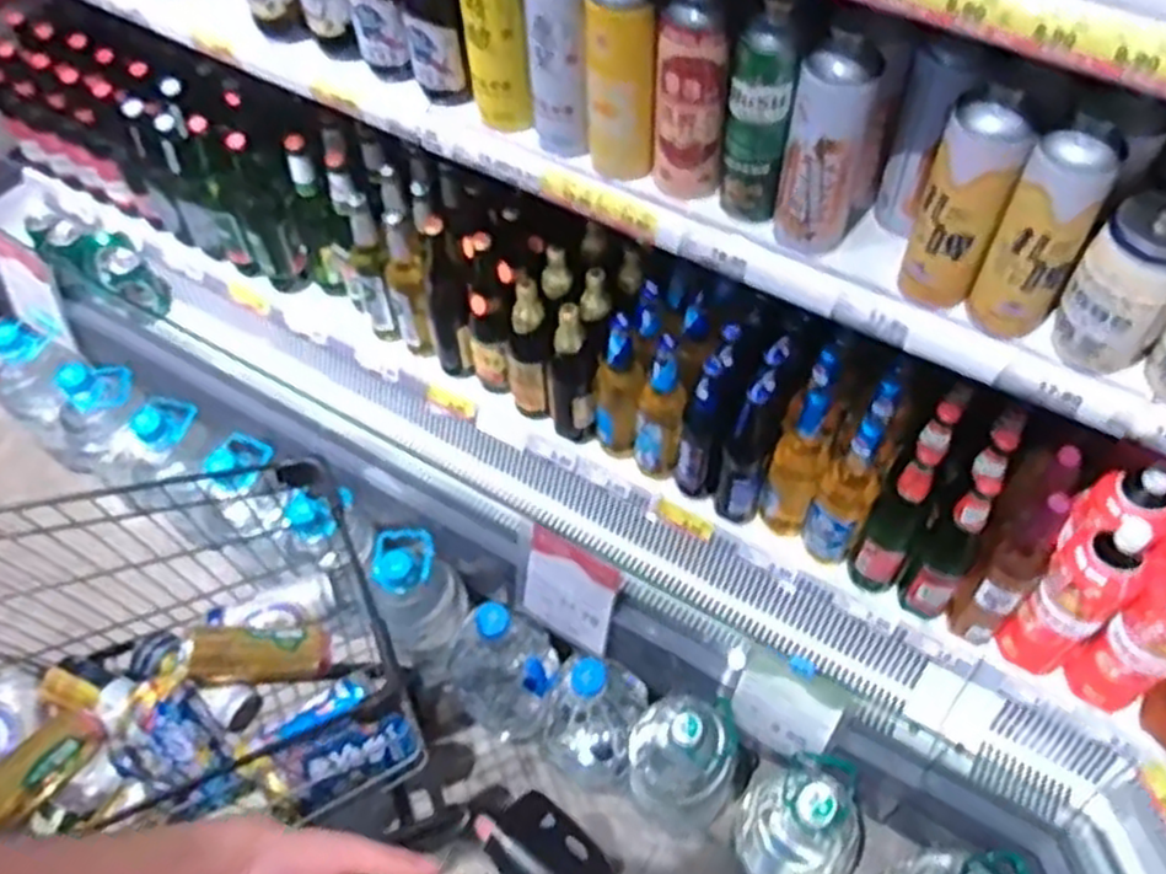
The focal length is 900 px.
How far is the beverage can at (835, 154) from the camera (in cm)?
96.4
